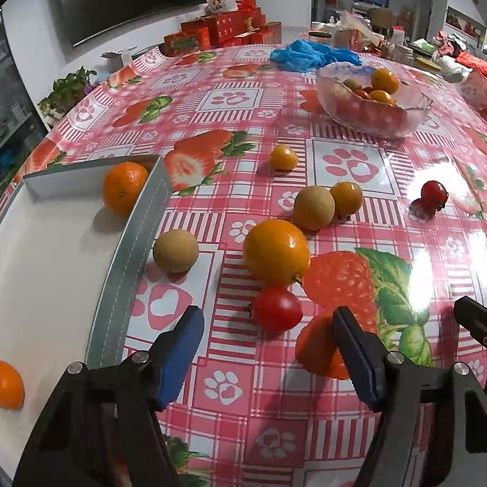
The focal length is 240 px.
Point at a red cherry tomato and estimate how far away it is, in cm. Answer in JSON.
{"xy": [276, 308], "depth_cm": 11.0}
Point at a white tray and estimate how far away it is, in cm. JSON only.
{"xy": [64, 262], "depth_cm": 14.3}
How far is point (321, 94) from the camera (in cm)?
19.9
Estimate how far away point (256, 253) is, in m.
0.117
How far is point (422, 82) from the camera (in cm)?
33.2
